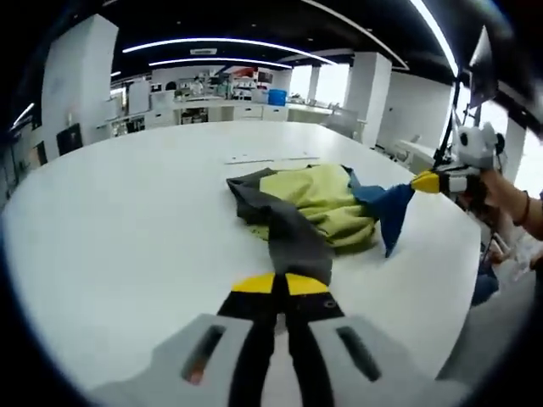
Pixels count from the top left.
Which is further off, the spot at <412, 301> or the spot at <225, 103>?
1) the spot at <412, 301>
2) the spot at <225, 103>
2) the spot at <225, 103>
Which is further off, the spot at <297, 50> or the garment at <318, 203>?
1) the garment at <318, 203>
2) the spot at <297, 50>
2) the spot at <297, 50>
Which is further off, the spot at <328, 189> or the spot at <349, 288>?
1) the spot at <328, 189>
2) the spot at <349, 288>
1) the spot at <328, 189>
